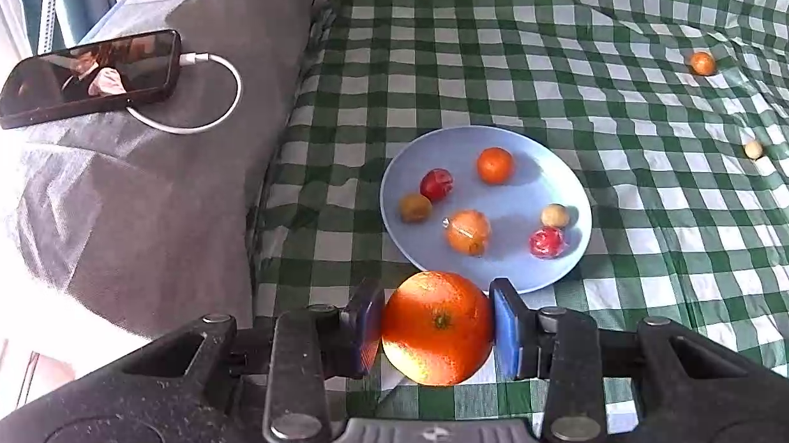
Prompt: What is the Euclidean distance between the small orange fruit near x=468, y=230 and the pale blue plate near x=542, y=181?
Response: About 12.2cm.

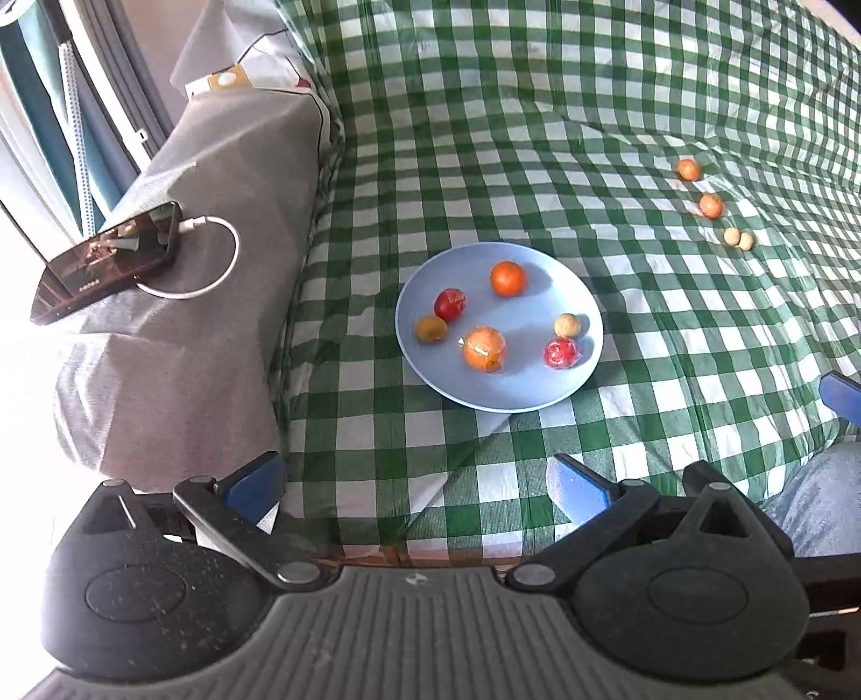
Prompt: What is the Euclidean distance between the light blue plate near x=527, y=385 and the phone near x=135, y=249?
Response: About 34.8cm.

